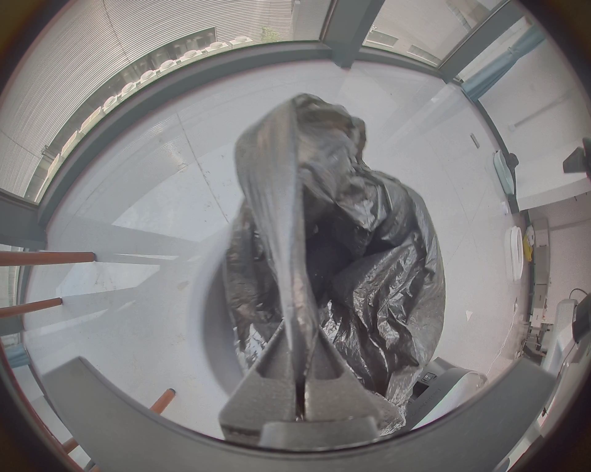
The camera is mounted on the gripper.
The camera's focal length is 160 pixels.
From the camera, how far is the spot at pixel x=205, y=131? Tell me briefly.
Depth: 13.3 inches.
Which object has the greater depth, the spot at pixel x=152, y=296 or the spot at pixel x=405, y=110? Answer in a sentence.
The spot at pixel x=405, y=110 is further away.
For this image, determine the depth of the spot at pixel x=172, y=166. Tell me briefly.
12.5 inches or so.
